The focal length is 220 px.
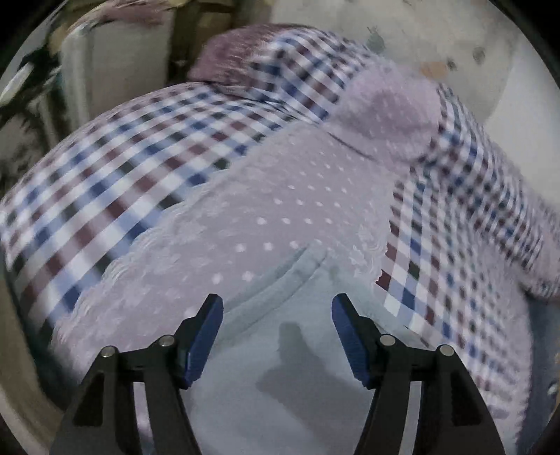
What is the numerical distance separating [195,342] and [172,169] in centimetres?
21.3

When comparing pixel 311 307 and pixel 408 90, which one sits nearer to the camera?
pixel 311 307

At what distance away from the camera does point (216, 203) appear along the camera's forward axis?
212mm

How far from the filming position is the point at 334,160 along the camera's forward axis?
12.73 inches

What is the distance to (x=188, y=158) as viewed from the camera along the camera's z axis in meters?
0.240

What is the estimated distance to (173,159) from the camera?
0.232 metres

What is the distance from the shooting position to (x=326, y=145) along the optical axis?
0.345 m

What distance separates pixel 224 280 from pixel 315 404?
4.83 inches

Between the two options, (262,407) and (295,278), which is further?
(295,278)

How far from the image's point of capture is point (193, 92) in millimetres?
362

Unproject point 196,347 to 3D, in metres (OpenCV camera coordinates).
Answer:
(-0.030, 0.040, 0.071)

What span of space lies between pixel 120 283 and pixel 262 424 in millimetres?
150

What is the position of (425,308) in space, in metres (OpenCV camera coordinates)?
(0.182, 0.081, 0.206)

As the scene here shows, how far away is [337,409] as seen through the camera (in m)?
0.126

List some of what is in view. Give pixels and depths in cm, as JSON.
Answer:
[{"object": "bed", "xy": [115, 196], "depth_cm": 17.9}, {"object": "pale grey-blue garment", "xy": [280, 368], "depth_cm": 13.8}]

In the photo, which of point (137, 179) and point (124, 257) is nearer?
point (124, 257)

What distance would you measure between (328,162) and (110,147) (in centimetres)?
33.1

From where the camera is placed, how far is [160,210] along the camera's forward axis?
0.187 meters
